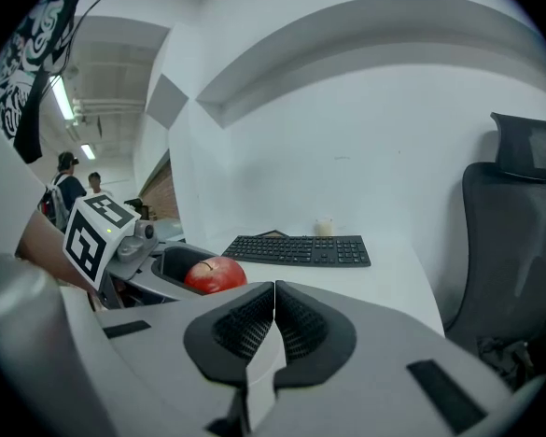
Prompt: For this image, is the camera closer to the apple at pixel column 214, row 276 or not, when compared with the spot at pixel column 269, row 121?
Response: yes

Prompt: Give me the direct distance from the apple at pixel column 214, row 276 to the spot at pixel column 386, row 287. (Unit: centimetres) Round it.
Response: 33 centimetres

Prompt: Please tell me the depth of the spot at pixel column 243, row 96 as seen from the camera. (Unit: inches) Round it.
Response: 22 inches

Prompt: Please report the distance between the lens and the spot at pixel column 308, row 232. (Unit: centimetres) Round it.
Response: 56 centimetres

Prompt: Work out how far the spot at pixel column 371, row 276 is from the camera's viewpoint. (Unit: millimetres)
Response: 279 millimetres

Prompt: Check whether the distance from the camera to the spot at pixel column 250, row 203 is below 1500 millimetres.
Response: yes

